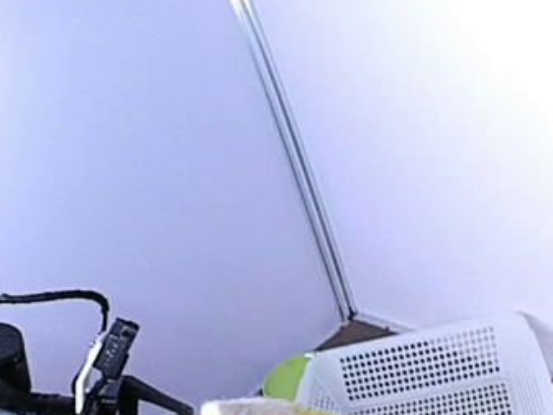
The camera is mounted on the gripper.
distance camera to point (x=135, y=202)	0.897 m.
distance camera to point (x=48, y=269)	0.817 m.
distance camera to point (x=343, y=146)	0.970 m.
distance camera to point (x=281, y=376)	1.009 m.
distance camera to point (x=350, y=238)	1.078 m.
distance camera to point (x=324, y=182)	1.065 m.
